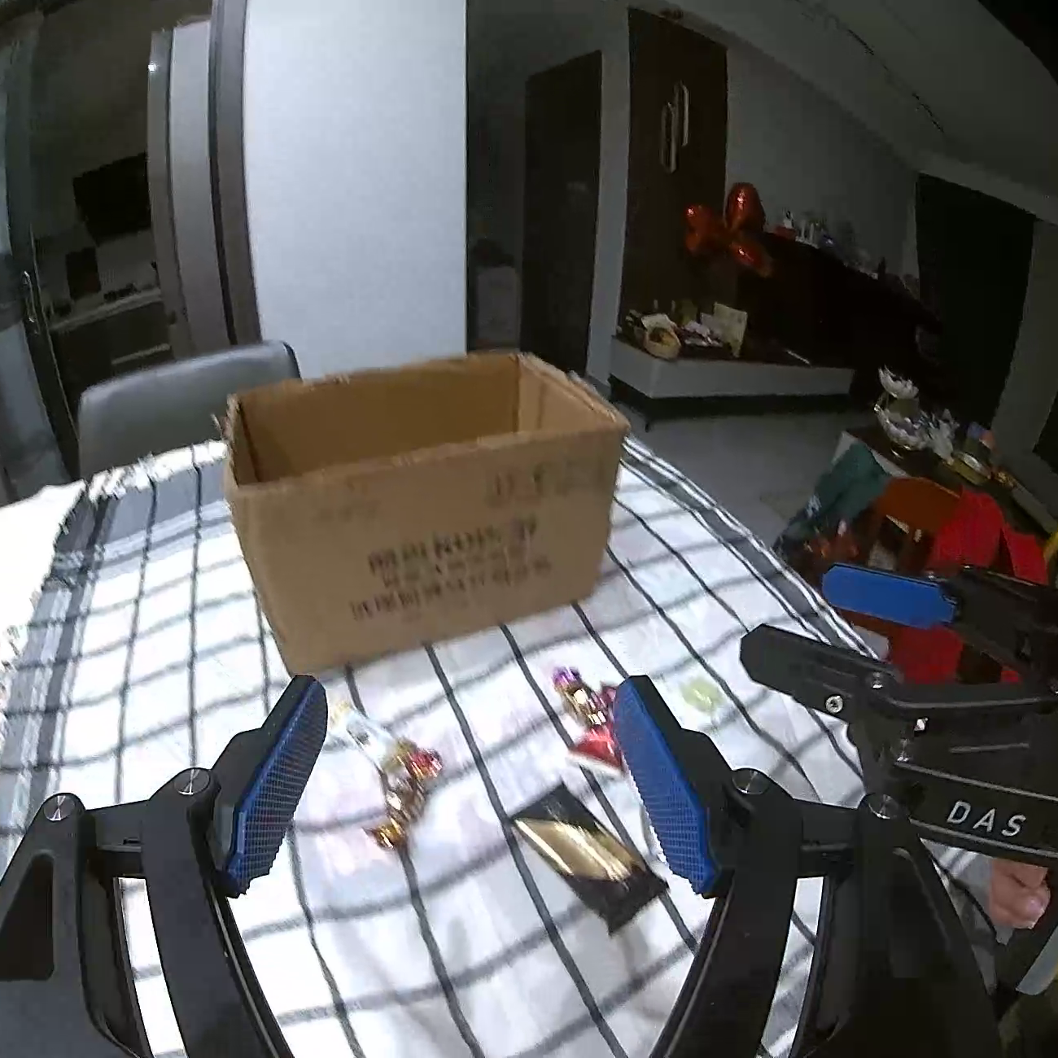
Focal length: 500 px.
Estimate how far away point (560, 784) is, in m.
0.258
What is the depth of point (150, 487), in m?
0.532
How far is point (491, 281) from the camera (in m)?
3.149
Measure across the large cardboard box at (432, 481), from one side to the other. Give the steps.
Actual size ≈ 20.2 cm
Edge pixels: (403, 368), (471, 631)
Size in pixels = √((471 - 403)² + (631 - 368)²) = 272 px
